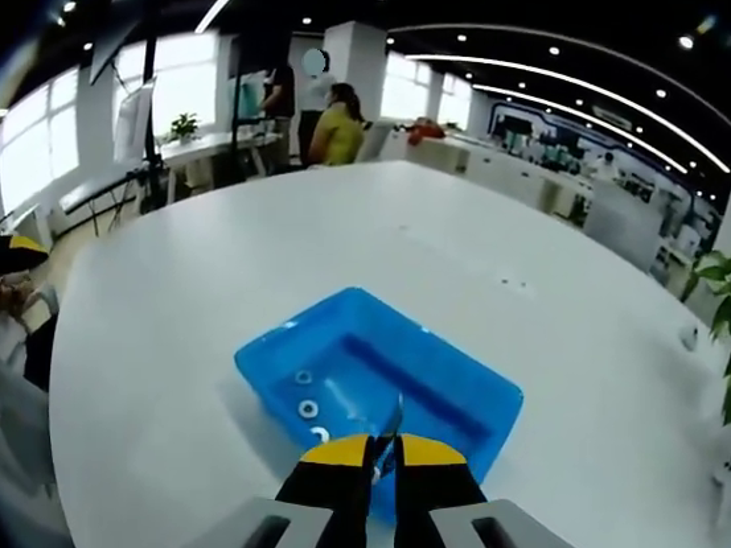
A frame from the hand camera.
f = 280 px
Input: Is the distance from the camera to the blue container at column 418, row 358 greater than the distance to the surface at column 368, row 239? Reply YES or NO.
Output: NO
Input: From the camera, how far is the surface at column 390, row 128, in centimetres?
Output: 170.0 cm
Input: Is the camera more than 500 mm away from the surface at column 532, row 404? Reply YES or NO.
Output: NO
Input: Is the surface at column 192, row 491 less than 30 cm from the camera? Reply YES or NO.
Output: YES
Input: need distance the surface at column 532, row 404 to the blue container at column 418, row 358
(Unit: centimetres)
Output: 12.2 cm
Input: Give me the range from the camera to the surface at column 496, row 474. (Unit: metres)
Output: 0.150 m
